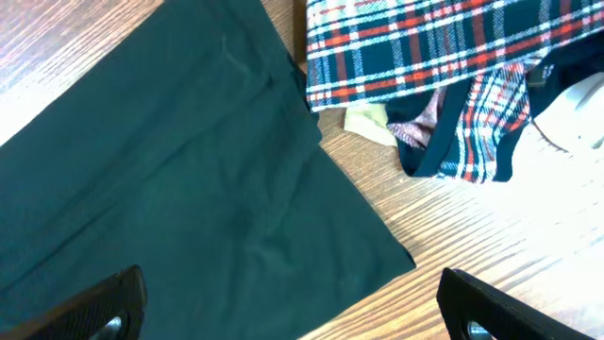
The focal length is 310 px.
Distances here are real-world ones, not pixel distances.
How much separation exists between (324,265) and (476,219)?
14.9 centimetres

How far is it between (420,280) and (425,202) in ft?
0.27

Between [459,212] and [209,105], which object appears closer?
[209,105]

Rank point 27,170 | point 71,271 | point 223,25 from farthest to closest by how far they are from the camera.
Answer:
point 71,271, point 27,170, point 223,25

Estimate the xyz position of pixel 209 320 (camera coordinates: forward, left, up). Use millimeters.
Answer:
(310, 91, -154)

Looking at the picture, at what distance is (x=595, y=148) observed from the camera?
24.1cm

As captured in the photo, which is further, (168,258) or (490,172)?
(168,258)

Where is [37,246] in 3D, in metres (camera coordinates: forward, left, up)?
(0.278, 0.240, -0.071)

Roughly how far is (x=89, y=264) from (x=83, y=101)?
0.15 metres

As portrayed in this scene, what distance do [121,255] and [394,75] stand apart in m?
0.28

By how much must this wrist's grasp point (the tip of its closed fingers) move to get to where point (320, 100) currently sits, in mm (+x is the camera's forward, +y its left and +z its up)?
(128, -16, 85)

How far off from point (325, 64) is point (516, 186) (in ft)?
0.69

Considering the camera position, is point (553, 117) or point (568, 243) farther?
point (568, 243)

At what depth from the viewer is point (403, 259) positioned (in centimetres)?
29.1

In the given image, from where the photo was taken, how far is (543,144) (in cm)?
26.3

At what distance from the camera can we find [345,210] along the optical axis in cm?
27.7

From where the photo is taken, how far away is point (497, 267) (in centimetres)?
30.0

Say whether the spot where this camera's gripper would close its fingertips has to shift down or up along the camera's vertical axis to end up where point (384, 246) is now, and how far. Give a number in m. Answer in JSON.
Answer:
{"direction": "down", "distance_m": 0.037}

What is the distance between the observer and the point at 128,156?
25.5 centimetres

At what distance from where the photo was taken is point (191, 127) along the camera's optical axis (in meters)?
0.25

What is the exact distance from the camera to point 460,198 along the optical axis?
0.28m

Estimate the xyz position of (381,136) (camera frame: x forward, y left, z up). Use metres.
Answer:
(0.253, -0.068, 0.027)

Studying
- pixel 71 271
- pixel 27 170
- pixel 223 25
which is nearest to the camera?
pixel 223 25

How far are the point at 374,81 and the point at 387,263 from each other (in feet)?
0.57

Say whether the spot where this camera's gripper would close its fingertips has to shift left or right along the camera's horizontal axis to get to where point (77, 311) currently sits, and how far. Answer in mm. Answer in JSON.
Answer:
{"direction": "left", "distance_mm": 47}

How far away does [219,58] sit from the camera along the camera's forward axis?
0.23 metres

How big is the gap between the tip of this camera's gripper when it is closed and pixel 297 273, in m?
0.21
